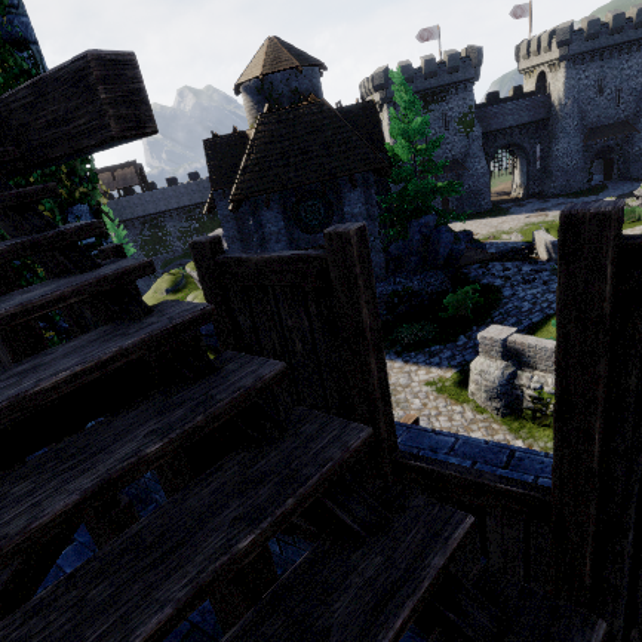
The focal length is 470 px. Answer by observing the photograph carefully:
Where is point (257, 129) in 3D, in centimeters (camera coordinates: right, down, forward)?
(-298, -857, 2255)

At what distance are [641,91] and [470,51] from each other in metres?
20.6

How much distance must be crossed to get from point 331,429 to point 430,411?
17480mm

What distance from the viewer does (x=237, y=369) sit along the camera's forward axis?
1.66 metres

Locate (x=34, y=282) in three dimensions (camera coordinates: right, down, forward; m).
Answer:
(-4.68, -0.60, 7.60)

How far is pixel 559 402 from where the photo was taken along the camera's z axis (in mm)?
1825

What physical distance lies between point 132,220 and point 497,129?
152 feet

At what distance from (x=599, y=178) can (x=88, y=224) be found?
74428 millimetres

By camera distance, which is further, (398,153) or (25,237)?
(398,153)

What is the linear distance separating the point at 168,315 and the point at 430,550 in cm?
121

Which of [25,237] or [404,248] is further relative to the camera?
[404,248]

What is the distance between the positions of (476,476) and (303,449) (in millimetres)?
1175

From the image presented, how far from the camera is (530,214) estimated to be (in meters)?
52.4

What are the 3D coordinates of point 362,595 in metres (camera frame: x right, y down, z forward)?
(0.11, 0.71, 1.16)

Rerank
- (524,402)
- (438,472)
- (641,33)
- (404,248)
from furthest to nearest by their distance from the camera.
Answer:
(641,33), (404,248), (524,402), (438,472)

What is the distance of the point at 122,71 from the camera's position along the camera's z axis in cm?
241

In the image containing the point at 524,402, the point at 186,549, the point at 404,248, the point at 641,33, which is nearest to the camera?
the point at 186,549

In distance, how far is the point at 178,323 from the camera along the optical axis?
5.55ft

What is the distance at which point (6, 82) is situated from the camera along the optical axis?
7242 mm

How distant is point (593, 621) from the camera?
119cm

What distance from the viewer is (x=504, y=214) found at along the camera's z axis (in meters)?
55.7

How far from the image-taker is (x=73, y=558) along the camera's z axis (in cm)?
425

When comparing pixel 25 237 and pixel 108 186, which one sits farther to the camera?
pixel 108 186
